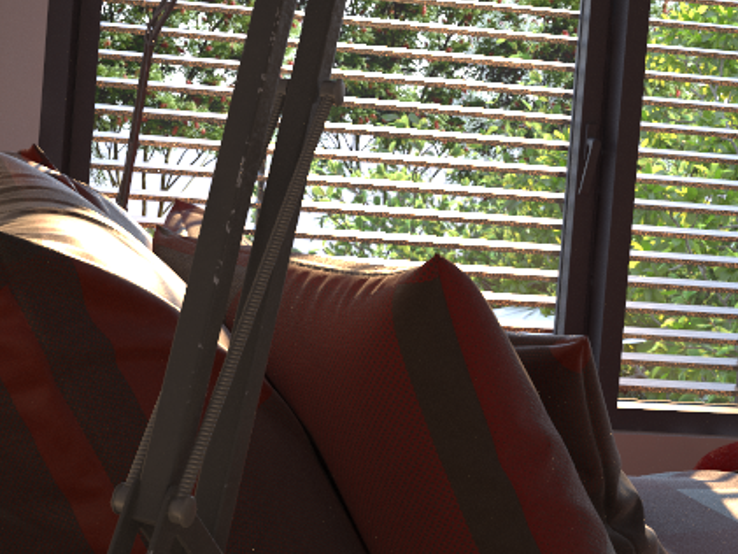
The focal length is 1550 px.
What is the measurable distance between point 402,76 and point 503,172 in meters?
0.37

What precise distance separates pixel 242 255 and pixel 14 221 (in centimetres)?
34

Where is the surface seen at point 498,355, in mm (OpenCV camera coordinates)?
(103, 62, 1258)

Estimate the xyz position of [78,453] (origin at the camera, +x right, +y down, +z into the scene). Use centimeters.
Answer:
(-21, 13, 111)

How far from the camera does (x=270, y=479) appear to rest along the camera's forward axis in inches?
48.9

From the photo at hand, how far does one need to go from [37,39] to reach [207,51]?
46 cm

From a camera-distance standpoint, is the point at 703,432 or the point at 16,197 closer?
the point at 16,197

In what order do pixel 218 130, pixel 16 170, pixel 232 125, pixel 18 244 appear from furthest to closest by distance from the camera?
pixel 218 130
pixel 16 170
pixel 18 244
pixel 232 125

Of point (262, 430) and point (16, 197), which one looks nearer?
point (262, 430)

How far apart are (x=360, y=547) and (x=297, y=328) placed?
0.67 feet

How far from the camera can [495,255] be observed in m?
4.13

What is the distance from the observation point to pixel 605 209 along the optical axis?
13.5 ft

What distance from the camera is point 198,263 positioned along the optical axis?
456 millimetres

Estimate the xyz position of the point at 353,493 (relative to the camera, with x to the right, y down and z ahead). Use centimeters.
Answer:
(-1, 19, 135)

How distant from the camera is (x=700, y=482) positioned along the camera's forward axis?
9.26 feet

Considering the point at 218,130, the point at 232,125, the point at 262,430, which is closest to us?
the point at 232,125

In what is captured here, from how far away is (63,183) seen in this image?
175 centimetres

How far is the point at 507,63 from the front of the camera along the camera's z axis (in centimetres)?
410

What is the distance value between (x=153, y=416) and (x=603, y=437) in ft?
4.00

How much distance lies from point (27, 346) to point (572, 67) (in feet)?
10.6

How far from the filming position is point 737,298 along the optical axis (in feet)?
14.1

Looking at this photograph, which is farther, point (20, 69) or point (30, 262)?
point (20, 69)

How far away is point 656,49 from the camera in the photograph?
13.7ft
